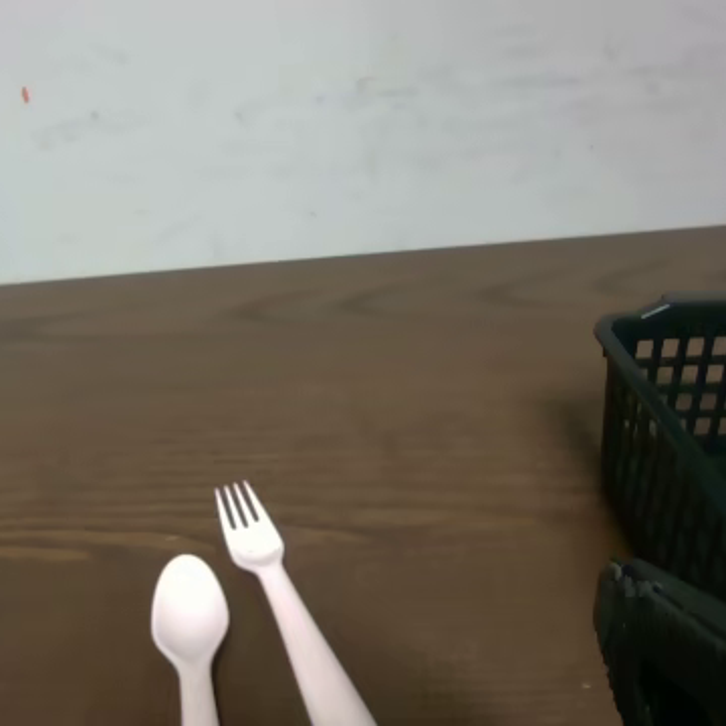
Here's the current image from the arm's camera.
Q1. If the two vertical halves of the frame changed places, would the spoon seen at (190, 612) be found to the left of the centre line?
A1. no

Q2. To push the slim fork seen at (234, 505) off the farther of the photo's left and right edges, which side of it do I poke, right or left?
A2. left

